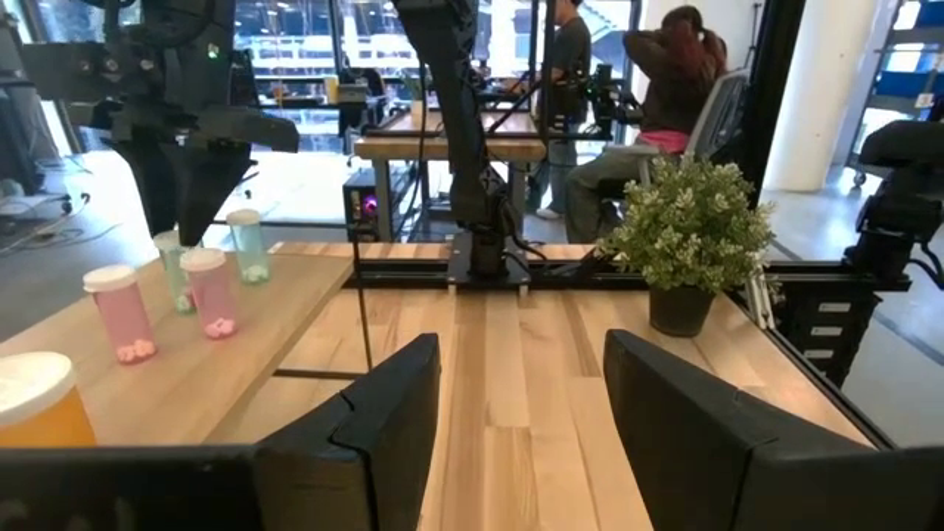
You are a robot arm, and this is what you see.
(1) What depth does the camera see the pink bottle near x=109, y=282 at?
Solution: 28.8 cm
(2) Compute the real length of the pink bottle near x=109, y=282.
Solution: 6.4 cm
